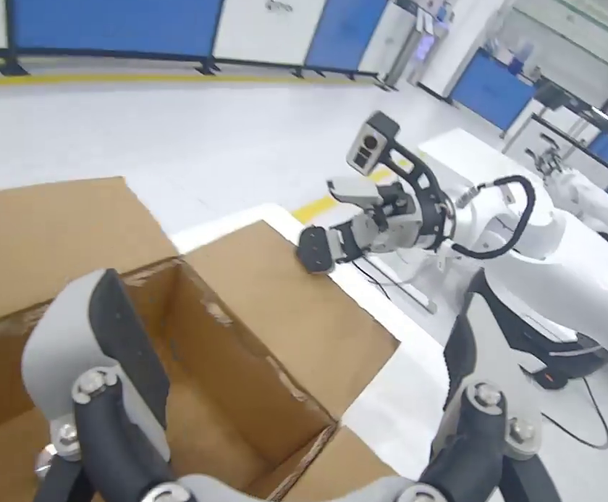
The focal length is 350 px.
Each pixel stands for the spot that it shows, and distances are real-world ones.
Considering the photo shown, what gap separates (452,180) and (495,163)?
1.699 feet

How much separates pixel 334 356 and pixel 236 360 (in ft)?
0.34

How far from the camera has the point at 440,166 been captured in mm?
1462

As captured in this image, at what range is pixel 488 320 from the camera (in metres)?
0.11

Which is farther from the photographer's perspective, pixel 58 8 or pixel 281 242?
pixel 58 8

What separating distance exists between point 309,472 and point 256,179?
6.441ft

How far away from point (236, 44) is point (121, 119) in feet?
5.14

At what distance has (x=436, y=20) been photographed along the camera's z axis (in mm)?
5482

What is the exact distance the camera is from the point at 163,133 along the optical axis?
2.04m

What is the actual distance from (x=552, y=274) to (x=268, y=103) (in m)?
3.05

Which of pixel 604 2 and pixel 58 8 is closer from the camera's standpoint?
pixel 58 8

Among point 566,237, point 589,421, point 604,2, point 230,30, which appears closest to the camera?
point 566,237

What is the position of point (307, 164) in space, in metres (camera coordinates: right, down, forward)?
(0.031, -0.614, 2.533)

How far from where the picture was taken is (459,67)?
227.20 inches

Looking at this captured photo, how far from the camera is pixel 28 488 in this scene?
27.9 cm

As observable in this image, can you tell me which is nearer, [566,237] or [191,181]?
[566,237]

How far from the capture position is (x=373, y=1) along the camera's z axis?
166.18 inches

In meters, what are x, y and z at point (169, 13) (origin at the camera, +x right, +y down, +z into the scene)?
(-0.926, -1.626, 2.405)

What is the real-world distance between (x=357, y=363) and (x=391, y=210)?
0.512ft

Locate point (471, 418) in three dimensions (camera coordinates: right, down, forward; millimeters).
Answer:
(40, 39, 78)

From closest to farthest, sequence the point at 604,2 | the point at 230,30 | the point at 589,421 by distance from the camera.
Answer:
the point at 589,421
the point at 230,30
the point at 604,2

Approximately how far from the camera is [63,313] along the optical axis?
0.08 meters

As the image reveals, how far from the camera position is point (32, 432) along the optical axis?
0.31m
